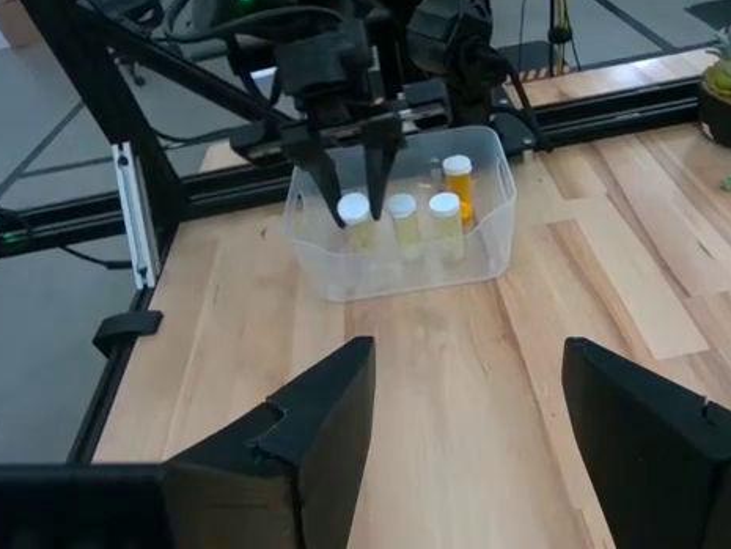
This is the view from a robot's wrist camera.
From the look of it, the small medicine bottle at (401, 203) is 44 cm from the camera.
The white cap at (352, 208) is located 31 cm from the end effector's fingertips.
Laterally, the small medicine bottle at (401, 203) lies away from the gripper tips by 3 cm to the left.
